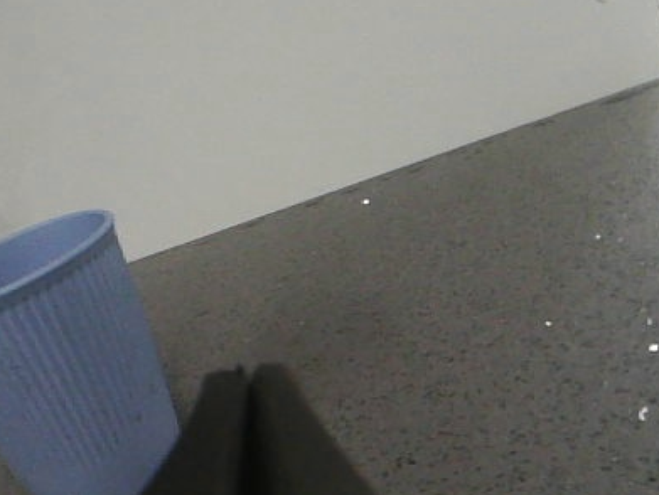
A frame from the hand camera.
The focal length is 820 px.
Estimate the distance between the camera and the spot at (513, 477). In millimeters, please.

About 265 mm

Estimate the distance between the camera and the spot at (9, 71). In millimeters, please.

About 578 mm

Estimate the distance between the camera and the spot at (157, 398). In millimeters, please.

About 306 mm

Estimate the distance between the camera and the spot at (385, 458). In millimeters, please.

About 295 mm

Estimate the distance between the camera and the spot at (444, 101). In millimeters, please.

About 604 mm

